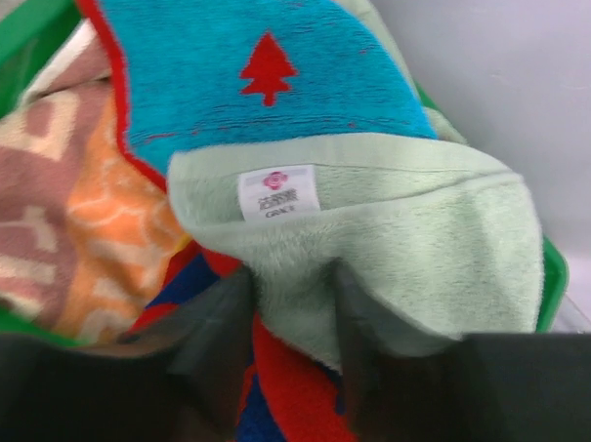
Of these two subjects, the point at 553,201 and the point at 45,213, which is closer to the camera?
the point at 45,213

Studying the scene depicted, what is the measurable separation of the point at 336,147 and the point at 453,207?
52 mm

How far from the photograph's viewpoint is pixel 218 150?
0.470 feet

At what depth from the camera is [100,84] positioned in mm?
188

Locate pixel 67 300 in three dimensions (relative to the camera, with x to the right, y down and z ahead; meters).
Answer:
(-0.105, 0.037, 0.179)

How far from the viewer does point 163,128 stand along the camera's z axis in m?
0.17

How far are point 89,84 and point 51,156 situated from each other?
1.54 inches

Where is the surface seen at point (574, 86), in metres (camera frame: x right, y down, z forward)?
(0.153, -0.074, 0.204)

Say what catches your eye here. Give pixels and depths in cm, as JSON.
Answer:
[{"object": "red-and-teal towel", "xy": [281, 51], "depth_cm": 16.5}, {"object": "green crate", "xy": [21, 35], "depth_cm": 15.6}, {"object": "pale green towel", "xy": [417, 234], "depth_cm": 14.3}]

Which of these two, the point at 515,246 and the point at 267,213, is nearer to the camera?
the point at 267,213

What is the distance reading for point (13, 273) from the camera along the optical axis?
0.16 metres

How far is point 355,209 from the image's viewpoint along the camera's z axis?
13.7 cm

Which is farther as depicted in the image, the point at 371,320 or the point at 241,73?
the point at 241,73

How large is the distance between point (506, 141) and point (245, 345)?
9.23 inches

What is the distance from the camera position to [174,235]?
0.719 feet

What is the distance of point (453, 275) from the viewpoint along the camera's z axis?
14.7cm

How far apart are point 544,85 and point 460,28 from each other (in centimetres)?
5.8

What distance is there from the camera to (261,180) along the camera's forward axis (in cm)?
13.6
